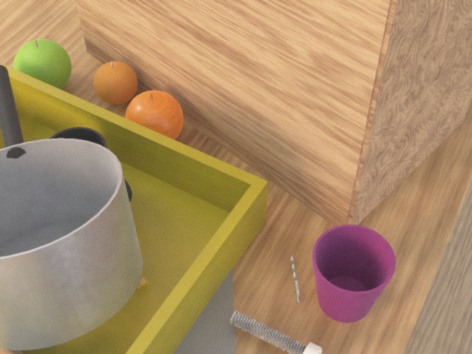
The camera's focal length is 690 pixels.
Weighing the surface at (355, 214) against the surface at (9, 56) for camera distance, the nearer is the surface at (355, 214).
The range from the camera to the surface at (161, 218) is 0.841 meters.
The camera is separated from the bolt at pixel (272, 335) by 0.720 meters.
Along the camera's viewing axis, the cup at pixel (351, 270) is 0.777 meters out.
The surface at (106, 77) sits 0.934 meters from the camera.
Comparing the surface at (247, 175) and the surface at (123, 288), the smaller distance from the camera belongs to the surface at (123, 288).
